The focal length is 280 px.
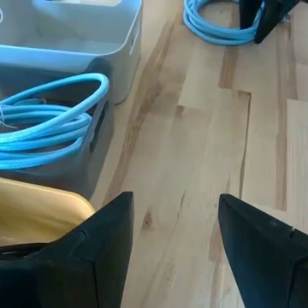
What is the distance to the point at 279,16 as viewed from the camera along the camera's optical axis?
365 mm

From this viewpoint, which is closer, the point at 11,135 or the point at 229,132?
the point at 11,135

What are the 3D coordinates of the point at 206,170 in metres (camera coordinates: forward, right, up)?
(0.292, 0.055, -0.018)

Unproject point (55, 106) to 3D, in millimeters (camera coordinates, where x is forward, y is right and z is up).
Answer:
(294, -105, 50)

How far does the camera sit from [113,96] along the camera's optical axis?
329 mm

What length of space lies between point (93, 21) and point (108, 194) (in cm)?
26.1

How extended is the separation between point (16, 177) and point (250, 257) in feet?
0.611

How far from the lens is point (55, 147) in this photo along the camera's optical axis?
0.813 ft

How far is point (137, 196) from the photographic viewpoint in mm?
277

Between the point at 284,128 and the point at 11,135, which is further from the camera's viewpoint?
the point at 284,128

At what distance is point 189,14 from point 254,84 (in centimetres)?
16.7

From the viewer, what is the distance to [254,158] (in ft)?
0.983

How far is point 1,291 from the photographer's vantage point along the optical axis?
1.42 inches

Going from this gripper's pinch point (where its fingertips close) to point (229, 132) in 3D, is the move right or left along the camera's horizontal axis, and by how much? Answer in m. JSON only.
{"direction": "right", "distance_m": 0.078}

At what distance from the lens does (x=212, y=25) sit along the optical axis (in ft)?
1.359

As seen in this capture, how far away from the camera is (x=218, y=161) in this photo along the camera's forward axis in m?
0.298

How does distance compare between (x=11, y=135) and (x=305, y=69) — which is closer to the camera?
(x=11, y=135)

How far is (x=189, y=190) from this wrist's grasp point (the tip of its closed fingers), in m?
0.173

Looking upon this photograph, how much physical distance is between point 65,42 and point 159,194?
0.290m

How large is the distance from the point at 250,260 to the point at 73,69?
27.3cm

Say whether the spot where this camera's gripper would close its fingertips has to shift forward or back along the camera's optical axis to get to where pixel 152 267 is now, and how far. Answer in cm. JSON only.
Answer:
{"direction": "forward", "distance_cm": 13.0}

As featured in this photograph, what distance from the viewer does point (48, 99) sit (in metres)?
0.343

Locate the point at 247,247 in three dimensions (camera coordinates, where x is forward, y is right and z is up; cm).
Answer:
(8.1, 2.7, -2.7)

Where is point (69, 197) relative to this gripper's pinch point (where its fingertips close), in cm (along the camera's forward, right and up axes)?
(8.3, -6.8, -1.0)

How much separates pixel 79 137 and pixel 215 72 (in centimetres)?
22.8
